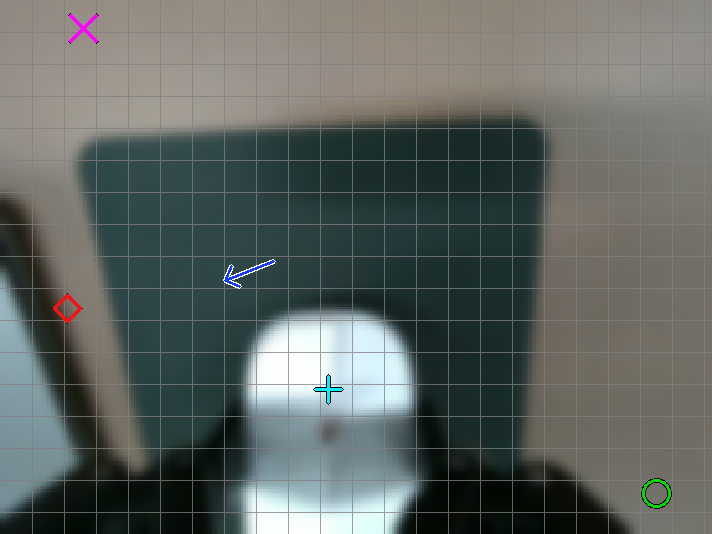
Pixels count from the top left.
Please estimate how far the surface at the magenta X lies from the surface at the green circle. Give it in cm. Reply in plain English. About 28.8 centimetres.
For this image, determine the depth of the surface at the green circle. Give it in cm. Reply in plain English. Close to 19.1 centimetres.
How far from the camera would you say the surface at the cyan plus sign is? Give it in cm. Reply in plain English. Close to 13.1 centimetres.
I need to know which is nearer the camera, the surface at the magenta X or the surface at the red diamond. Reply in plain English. The surface at the magenta X is nearer the lens.
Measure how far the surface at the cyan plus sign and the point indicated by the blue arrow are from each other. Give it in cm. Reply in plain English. About 6.0 centimetres apart.
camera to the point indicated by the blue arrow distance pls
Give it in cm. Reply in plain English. Estimated at 16.1 centimetres.
